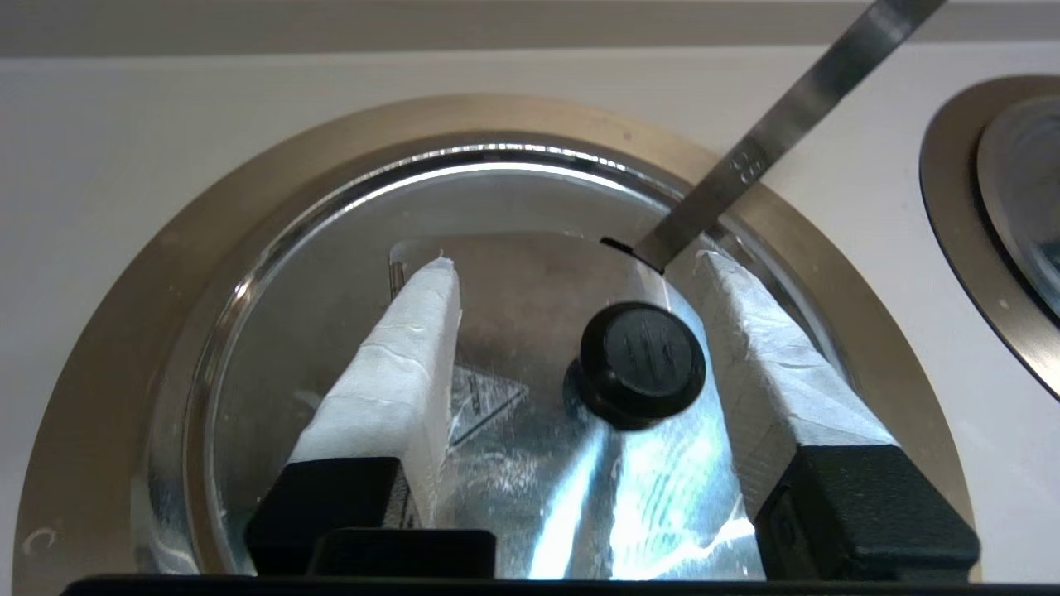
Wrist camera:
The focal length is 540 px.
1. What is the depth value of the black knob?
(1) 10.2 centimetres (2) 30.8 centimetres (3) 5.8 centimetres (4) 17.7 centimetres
4
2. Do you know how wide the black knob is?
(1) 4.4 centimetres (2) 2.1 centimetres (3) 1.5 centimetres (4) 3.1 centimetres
1
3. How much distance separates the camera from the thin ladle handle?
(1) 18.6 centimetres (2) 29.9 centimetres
1
